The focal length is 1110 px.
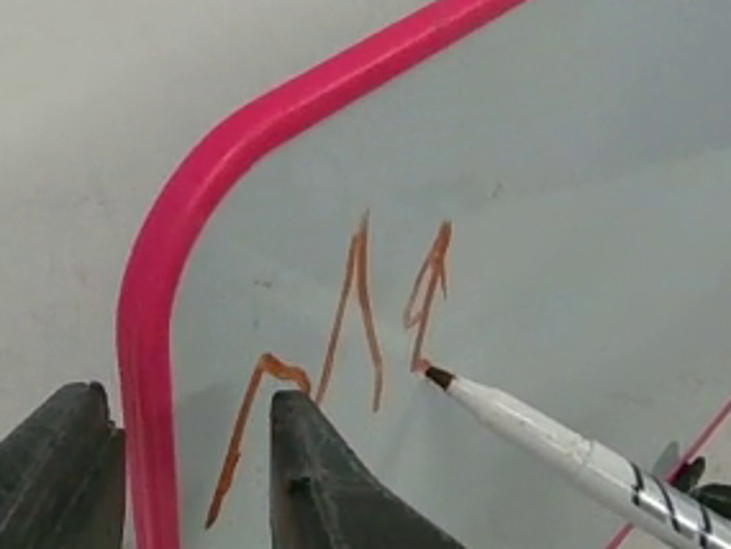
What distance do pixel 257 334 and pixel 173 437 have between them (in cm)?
1.9

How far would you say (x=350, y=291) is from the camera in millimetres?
173

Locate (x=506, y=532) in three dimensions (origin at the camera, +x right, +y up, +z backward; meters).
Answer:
(0.037, -0.070, -0.310)

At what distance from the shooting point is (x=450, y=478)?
248mm

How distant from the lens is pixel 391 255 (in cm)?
17.9

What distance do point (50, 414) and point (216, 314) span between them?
1.14 inches

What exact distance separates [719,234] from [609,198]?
0.347 ft

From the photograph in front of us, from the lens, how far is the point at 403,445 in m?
0.22

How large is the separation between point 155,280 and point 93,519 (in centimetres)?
3.2

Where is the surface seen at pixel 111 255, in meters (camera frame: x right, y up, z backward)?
(-0.104, 0.008, -0.442)

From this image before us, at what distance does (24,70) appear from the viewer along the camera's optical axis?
45.9cm

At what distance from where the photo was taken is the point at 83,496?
11.3cm

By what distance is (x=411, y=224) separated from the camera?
180mm

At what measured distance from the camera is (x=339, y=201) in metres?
0.16

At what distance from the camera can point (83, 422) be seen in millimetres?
124

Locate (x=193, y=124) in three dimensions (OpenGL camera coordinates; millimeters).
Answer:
(-77, 66, -488)
